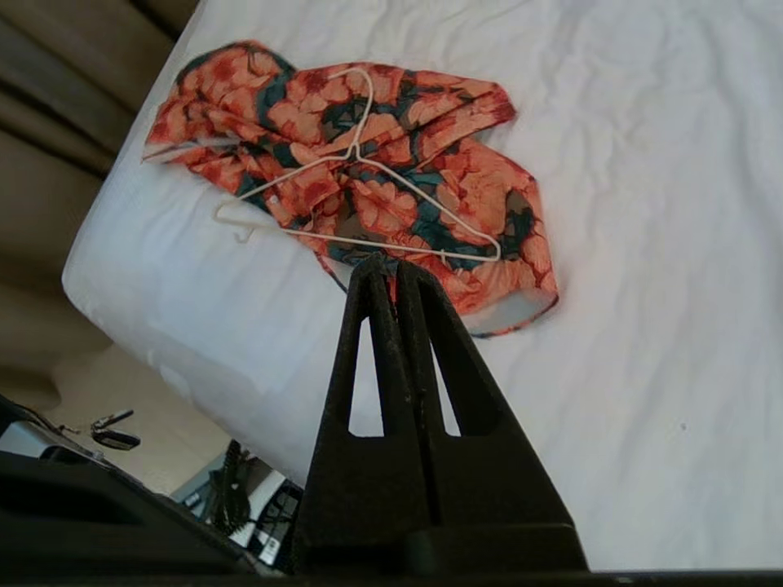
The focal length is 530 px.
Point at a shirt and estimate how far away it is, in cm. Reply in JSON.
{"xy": [482, 188], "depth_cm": 60.2}
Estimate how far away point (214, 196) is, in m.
0.778
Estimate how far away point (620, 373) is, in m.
0.546
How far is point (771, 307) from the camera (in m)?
0.503
